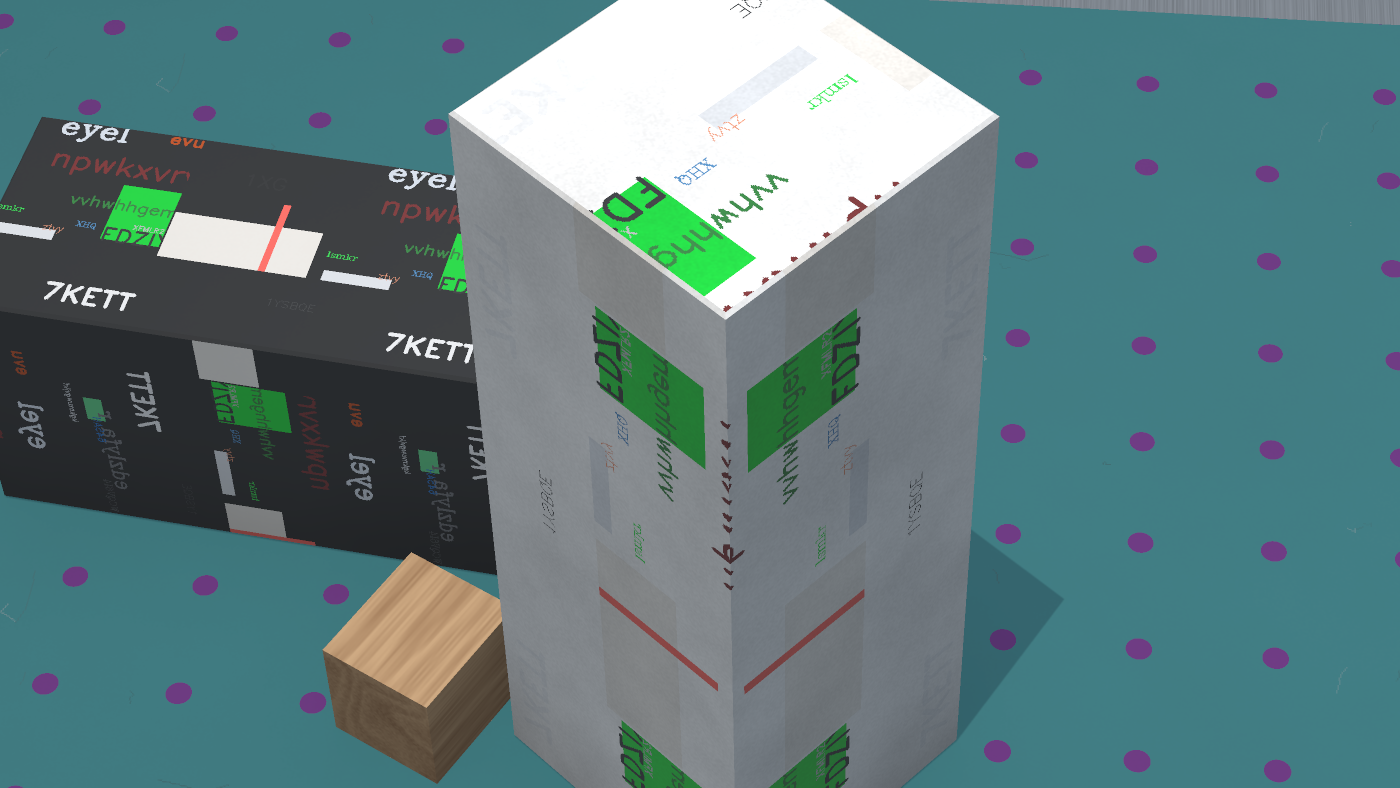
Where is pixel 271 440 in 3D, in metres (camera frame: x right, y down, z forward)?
(-0.104, 0.011, 0.802)

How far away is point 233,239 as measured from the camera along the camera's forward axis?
80.0cm

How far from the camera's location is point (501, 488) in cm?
71.7

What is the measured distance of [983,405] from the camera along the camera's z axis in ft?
2.81

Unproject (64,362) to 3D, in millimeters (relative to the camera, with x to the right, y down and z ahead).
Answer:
(-152, -8, 796)

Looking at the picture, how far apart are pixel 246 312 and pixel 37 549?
9.6cm

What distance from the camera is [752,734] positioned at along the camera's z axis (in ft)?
2.31

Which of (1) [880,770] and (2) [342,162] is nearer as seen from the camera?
(1) [880,770]

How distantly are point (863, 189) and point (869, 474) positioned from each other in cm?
7.9

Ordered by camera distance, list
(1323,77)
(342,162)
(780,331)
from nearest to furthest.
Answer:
(780,331), (342,162), (1323,77)

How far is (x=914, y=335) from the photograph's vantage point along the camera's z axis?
2.156ft

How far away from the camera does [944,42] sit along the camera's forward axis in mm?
947

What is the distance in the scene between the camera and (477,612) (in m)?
0.78

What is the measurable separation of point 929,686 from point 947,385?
0.10 meters

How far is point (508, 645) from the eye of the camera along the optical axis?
76.4 centimetres

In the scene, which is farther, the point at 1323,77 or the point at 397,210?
the point at 1323,77

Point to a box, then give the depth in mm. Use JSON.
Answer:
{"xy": [241, 343], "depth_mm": 778}

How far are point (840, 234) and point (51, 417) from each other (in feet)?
0.90
